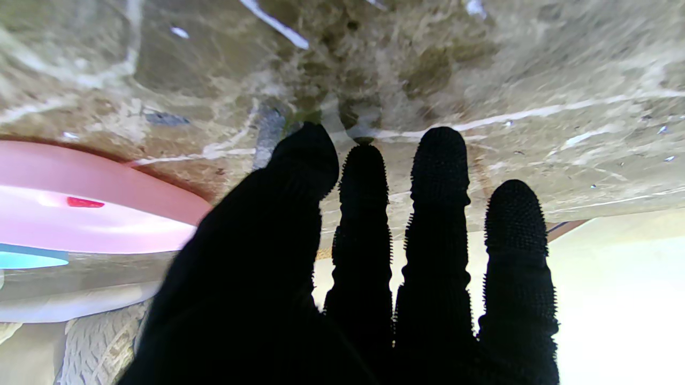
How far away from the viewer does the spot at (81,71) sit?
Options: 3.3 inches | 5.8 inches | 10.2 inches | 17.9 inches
3.3 inches
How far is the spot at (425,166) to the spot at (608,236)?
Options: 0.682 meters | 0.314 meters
0.314 meters
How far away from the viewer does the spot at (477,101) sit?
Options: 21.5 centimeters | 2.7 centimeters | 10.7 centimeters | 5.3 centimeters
10.7 centimeters
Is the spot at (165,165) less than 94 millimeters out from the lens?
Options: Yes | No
No
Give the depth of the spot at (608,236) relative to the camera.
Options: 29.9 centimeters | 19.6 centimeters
29.9 centimeters
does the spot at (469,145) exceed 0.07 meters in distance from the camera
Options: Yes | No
Yes
